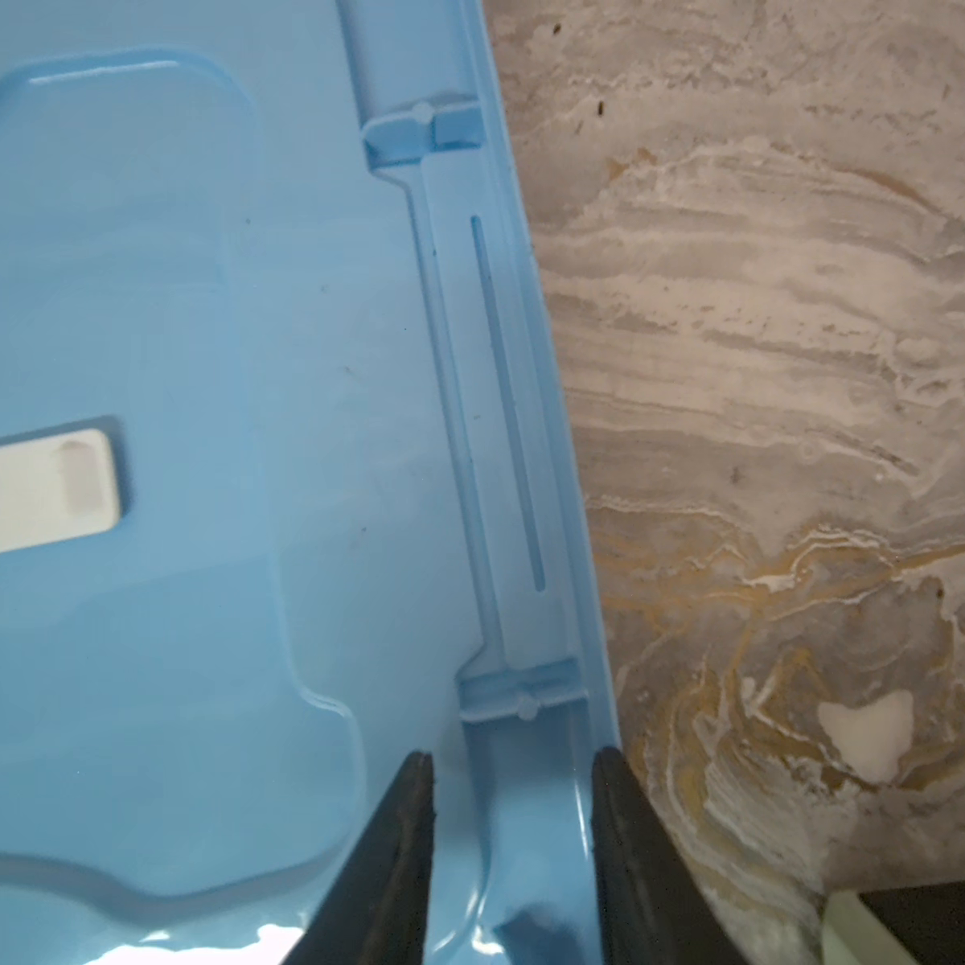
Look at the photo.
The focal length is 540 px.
**Give me the in-plane correction for aiming the gripper at the blue lid at (112, 250).
[A] left by 3 inches, up by 3 inches
[B] right by 3 inches, down by 3 inches
[C] left by 3 inches, down by 3 inches
[D] right by 3 inches, up by 3 inches**
[A]

**gripper pushed 1 inch where it points... still short of the blue lid at (112, 250)?
[A] Yes
[B] No**
[A]

